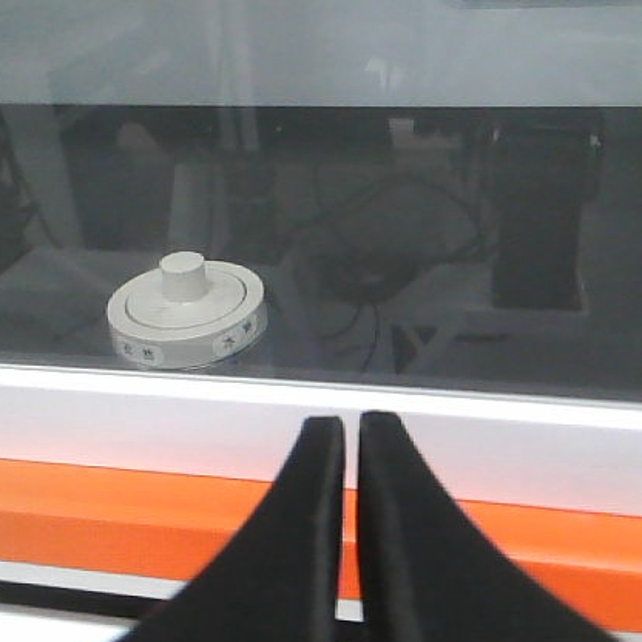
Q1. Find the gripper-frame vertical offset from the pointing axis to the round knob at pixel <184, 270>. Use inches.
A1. Down 2.0 inches.

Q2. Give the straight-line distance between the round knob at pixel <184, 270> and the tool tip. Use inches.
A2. 9.7 inches.

